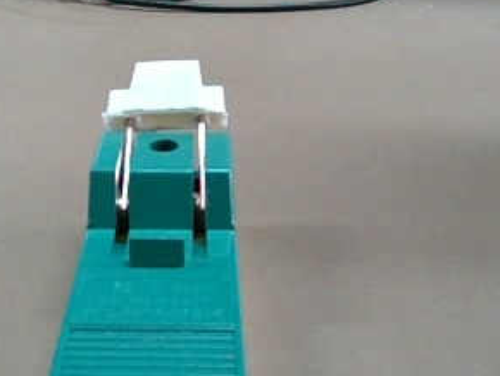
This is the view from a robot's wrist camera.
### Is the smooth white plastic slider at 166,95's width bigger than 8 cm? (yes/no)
No.

